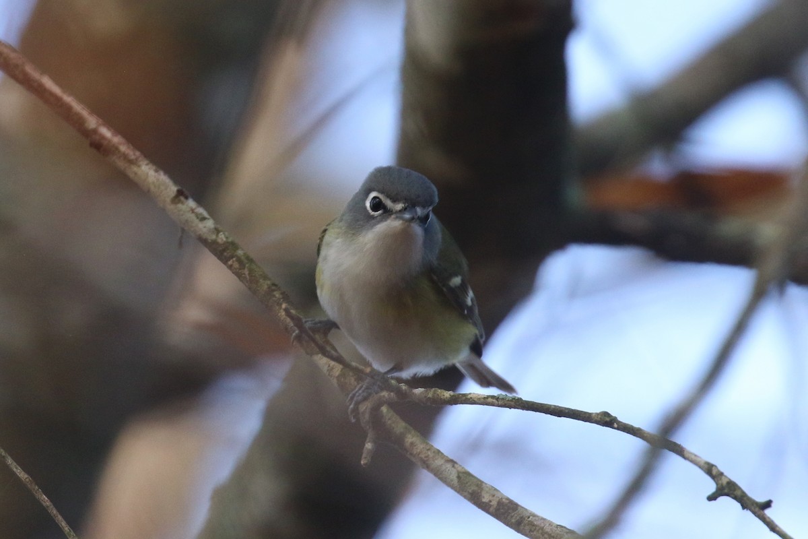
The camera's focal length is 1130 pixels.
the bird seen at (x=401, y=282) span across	2 inches
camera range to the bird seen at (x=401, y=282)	16 inches
